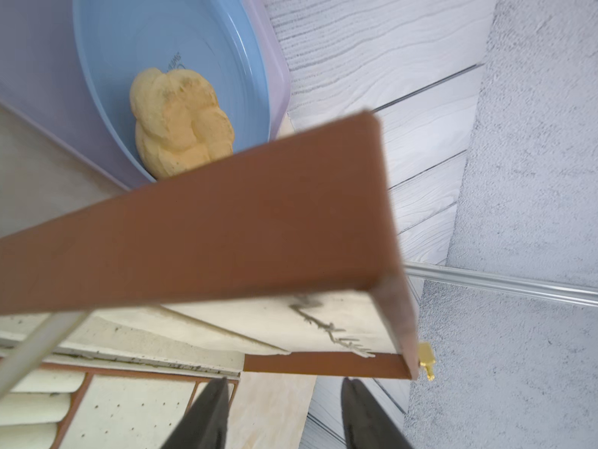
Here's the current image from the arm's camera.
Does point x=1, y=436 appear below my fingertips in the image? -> Yes.
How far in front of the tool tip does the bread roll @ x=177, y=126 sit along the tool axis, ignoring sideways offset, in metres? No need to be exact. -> 0.15 metres.
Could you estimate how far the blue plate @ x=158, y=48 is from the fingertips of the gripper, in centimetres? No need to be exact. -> 25 centimetres.
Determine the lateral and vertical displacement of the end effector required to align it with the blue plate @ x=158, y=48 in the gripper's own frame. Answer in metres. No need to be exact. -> Left by 0.10 metres and up by 0.13 metres.
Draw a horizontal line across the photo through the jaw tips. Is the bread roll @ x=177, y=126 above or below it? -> Above.
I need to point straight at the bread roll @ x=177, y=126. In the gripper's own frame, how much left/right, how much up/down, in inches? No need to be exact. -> Left by 3 inches and up by 3 inches.
